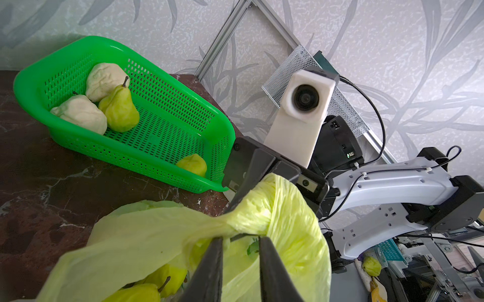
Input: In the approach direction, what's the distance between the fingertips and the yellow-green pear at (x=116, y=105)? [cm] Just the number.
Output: 27
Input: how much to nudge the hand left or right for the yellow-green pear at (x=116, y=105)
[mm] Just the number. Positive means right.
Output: -244
